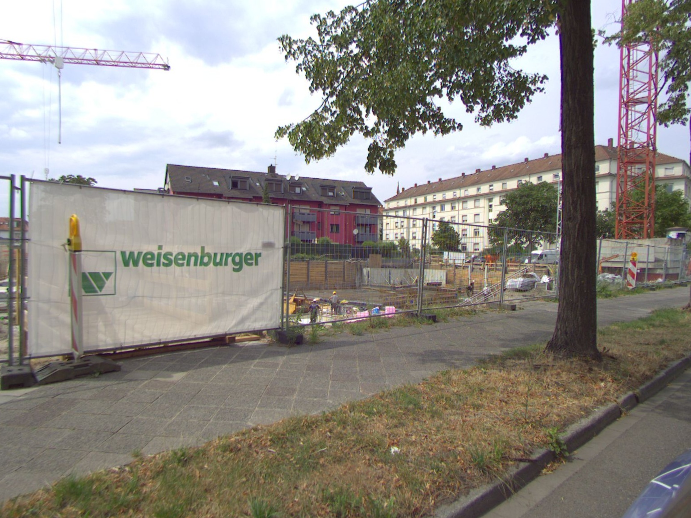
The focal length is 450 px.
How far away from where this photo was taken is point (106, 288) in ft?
15.9

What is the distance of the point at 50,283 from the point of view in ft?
14.7

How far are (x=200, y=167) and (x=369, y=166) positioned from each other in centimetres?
6458

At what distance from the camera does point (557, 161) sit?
81.5 m

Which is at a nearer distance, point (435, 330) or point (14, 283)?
point (14, 283)

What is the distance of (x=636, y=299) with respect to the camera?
581 inches

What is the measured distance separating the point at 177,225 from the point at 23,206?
5.39 ft

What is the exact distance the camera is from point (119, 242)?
494cm

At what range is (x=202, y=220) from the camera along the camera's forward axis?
5.67 m

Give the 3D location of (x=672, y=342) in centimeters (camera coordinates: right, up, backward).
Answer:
(512, -127, -754)

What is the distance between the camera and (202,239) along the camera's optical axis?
5656 millimetres

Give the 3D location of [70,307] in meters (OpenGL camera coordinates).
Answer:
(-3.00, -0.51, -4.62)

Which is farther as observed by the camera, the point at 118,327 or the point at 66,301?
the point at 118,327

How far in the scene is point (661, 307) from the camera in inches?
486

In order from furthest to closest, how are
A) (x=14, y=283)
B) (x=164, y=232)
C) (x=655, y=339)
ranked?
(x=655, y=339) > (x=164, y=232) > (x=14, y=283)

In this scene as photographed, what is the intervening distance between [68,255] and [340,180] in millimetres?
74045

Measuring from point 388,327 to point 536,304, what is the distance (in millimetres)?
5753

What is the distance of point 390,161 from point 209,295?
290 cm

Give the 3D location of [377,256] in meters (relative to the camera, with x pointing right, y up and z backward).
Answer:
(4.16, 0.33, -61.58)

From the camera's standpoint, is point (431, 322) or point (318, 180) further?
point (318, 180)

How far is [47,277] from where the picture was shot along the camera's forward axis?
175 inches

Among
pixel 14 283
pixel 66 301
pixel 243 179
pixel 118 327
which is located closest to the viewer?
pixel 14 283

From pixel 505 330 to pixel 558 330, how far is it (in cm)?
200
